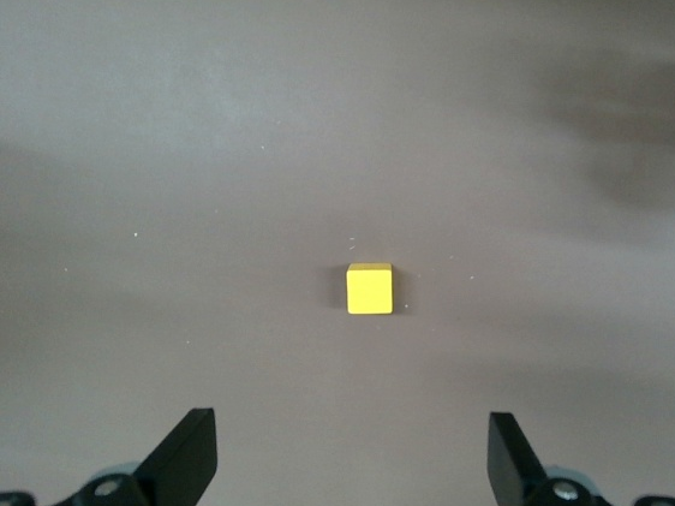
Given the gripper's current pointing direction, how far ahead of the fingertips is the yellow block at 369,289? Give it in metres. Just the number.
0.357
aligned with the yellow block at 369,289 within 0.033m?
yes
